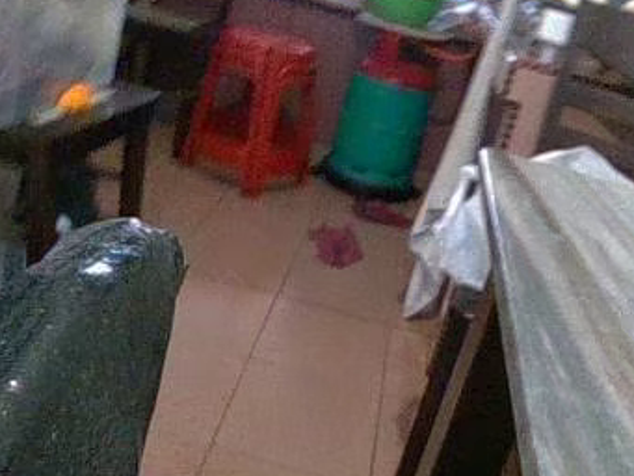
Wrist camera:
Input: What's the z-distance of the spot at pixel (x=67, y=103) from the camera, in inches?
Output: Approximately 53.3 inches.
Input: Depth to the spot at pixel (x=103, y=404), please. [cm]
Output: I'd estimate 7.6 centimeters.
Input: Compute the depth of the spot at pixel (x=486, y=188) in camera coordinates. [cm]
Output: Close to 54.9 centimeters.
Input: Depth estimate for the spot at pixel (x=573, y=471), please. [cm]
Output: Depth: 26.1 centimeters.
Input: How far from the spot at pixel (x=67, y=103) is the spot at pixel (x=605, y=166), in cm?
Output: About 92.0 centimeters, straight-line.
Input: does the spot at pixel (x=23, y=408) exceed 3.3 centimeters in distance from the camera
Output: Yep
